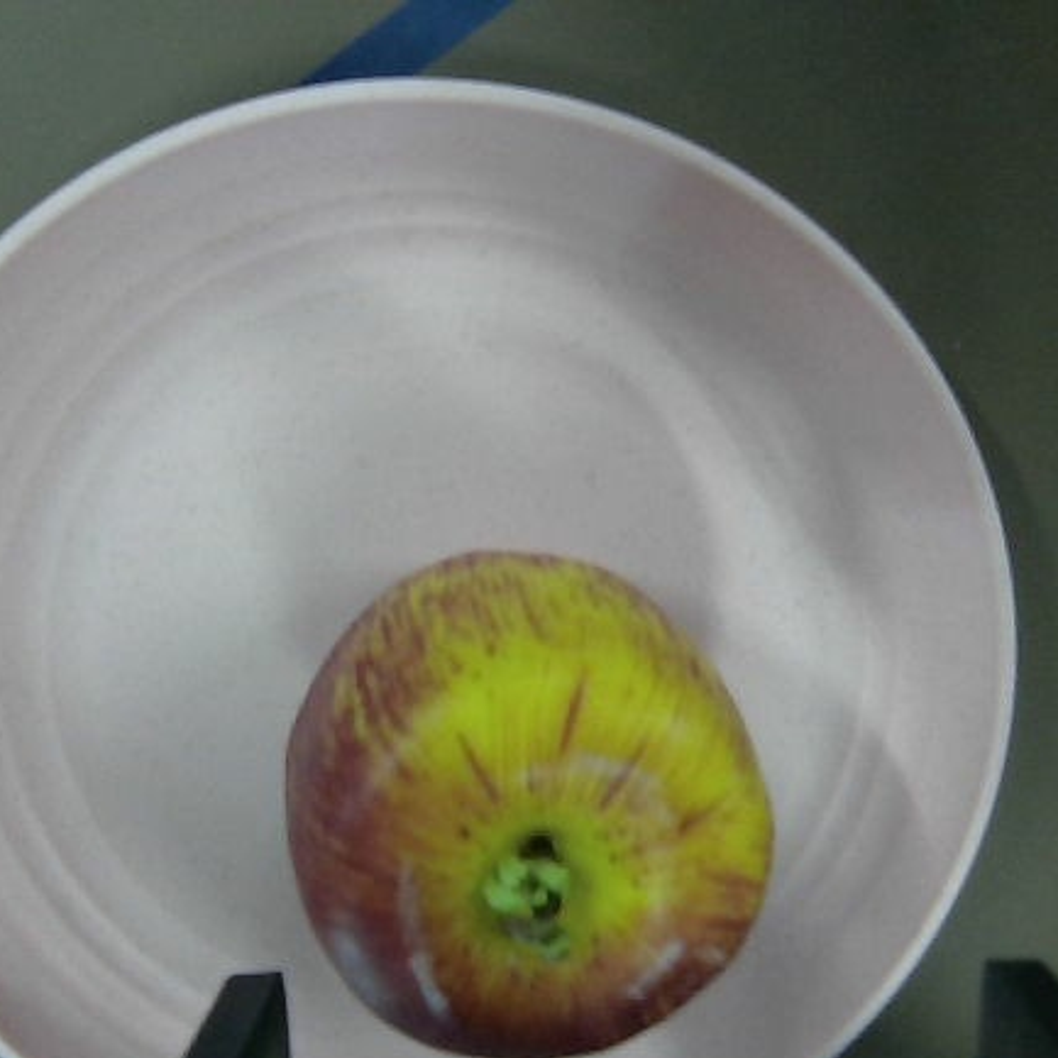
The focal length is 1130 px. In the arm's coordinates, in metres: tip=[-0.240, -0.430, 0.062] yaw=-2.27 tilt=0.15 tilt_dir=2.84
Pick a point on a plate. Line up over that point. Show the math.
Plate: pixel (343, 335)
Spot straight below the gripper: (624, 996)
Offset right in the image ≈ -0.041 m
Offset up in the image ≈ 0.089 m
Image right, in the arm's axes = (cos(yaw), sin(yaw)) = (cos(-2.27), sin(-2.27)) = (-0.644, -0.765)
Image up, in the arm's axes = (-sin(yaw), cos(yaw)) = (0.765, -0.644)
Move = offset right * image right + offset up * image up = -0.041 * (-0.644, -0.765) + 0.089 * (0.765, -0.644) = (0.094, -0.026) m
Target = tip + move = (-0.240, -0.430) + (0.094, -0.026) = (-0.146, -0.456) m
Distance to move = sqrt(0.094^2 + (-0.026)^2) = 0.098 m
Lined up already (within 0.02 m)? 0.098 >= 0.02, so no
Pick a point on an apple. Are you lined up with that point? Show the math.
Apple: pixel (533, 829)
Spot straight below the gripper: (624, 996)
Offset right in the image ≈ -0.013 m
Offset up in the image ≈ 0.026 m
Image right, in the arm's axes = (cos(yaw), sin(yaw)) = (cos(-2.27), sin(-2.27)) = (-0.644, -0.765)
Image up, in the arm's axes = (-sin(yaw), cos(yaw)) = (0.765, -0.644)
Move = offset right * image right + offset up * image up = -0.013 * (-0.644, -0.765) + 0.026 * (0.765, -0.644) = (0.028, -0.007) m
Target = tip + move = (-0.240, -0.430) + (0.028, -0.007) = (-0.212, -0.437) m
Distance to move = sqrt(0.028^2 + (-0.007)^2) = 0.029 m
Lined up (within 0.02 m)? 0.029 >= 0.02, so no
